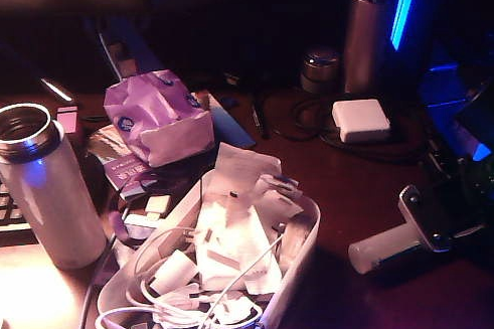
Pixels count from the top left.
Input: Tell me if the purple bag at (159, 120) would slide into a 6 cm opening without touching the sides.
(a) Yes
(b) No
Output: b
